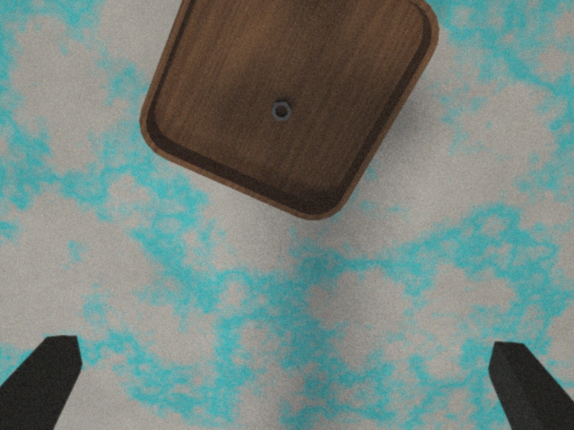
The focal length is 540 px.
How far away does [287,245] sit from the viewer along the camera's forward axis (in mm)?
322

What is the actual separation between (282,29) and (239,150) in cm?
6.7

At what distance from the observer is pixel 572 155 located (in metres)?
0.30

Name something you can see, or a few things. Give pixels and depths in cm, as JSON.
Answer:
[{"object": "nut", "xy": [276, 114], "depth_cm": 28.1}, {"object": "tray", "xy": [300, 64], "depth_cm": 27.3}]

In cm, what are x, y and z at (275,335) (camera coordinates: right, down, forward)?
(-0.7, 7.8, 35.2)

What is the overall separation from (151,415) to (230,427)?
0.186ft

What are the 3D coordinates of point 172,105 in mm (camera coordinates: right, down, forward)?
(-59, -57, 283)

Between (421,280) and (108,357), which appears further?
(108,357)

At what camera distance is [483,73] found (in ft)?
0.91

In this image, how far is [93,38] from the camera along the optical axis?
0.27 m

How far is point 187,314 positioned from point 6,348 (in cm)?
12.3

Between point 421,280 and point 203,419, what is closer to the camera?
point 421,280

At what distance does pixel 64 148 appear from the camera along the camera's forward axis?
0.30 meters

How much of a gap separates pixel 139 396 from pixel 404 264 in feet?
0.66

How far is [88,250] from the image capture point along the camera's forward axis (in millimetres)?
325

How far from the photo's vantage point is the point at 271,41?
269mm

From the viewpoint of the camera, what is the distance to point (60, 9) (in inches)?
10.48
